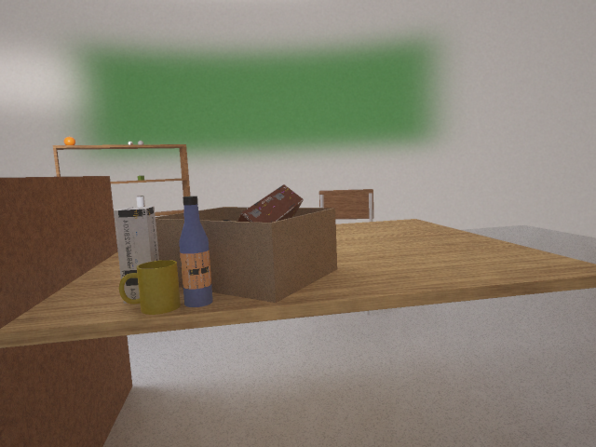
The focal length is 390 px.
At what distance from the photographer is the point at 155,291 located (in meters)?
0.79

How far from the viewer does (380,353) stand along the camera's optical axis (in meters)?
2.15

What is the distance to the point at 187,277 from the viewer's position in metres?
0.81

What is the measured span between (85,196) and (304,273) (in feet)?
3.36

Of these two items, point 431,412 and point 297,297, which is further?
point 431,412

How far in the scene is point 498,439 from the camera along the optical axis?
1.44 m

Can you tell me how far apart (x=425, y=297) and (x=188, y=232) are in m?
0.53

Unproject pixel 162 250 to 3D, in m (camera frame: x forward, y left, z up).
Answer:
(0.994, 0.344, -0.067)

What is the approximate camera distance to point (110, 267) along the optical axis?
122.9cm

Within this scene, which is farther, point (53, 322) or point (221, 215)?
point (221, 215)

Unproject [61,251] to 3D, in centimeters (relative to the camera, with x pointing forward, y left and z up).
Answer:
(126.8, 76.4, -9.2)

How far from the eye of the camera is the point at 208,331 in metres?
2.55

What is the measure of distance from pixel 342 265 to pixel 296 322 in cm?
162.4

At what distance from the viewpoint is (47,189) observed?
119.6 centimetres

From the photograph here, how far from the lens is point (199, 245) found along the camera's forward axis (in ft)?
2.66

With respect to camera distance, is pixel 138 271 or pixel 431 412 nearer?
pixel 138 271

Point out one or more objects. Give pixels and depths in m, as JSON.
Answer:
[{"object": "box", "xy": [135, 242], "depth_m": 0.855}, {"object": "bottle", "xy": [195, 257], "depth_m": 0.809}, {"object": "mug", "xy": [155, 287], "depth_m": 0.784}]

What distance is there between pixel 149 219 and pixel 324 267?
44.2 centimetres
